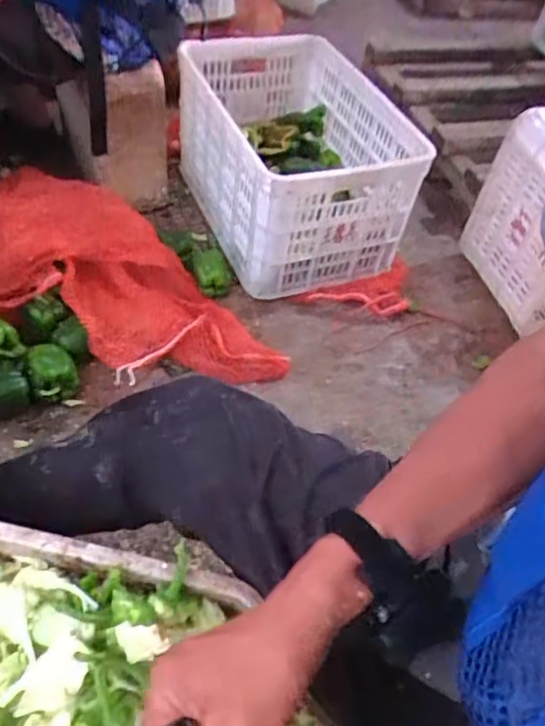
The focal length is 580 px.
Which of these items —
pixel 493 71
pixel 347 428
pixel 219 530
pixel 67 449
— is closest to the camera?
pixel 219 530

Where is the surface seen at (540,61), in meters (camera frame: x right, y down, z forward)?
(0.728, -0.818, 1.574)

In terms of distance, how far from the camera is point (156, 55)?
1.058 metres

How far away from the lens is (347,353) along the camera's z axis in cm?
110.2

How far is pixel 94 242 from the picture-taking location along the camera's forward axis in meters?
1.065

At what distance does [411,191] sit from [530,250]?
26.6 centimetres

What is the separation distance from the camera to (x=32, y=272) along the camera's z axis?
3.428 feet

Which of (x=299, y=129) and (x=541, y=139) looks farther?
(x=299, y=129)

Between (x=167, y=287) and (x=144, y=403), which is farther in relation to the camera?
(x=167, y=287)

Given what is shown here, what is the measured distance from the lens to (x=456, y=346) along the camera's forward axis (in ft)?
3.712

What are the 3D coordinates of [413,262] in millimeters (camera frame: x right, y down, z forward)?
(322, -229, 1324)

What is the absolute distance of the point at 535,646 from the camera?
12.28 inches

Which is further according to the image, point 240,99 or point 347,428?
point 240,99

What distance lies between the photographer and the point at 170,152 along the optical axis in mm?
1338

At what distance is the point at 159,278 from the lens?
42.05 inches

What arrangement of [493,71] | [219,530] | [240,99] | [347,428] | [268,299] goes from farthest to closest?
[493,71]
[240,99]
[268,299]
[347,428]
[219,530]

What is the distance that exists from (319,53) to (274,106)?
6.14 inches

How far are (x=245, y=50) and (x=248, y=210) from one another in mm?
379

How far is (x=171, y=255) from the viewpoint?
44.01 inches

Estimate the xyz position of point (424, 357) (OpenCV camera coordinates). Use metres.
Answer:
(0.292, -0.011, 1.112)

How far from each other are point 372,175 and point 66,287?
22.40 inches

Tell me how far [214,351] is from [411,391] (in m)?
0.363

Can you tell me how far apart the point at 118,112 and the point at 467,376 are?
82.5 cm
